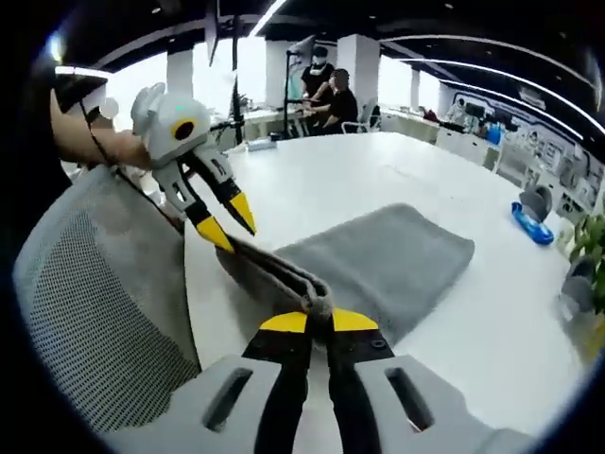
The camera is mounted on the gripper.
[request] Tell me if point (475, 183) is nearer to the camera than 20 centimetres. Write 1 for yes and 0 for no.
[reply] 0
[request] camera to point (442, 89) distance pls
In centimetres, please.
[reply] 443.1 centimetres
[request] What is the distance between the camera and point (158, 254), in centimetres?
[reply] 21.9 centimetres
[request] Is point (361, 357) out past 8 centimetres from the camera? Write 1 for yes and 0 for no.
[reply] 0
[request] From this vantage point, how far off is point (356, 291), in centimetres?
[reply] 21.7 centimetres
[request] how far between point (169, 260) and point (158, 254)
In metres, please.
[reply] 0.021 metres
